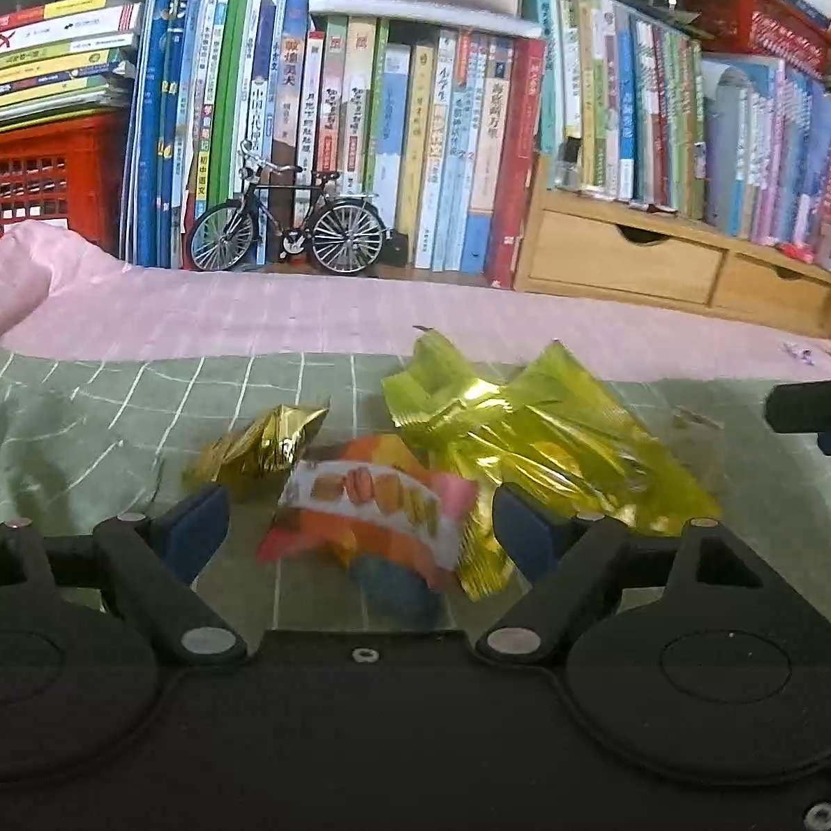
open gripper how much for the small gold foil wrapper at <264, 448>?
2.2 centimeters
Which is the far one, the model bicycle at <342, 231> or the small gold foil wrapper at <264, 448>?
The model bicycle
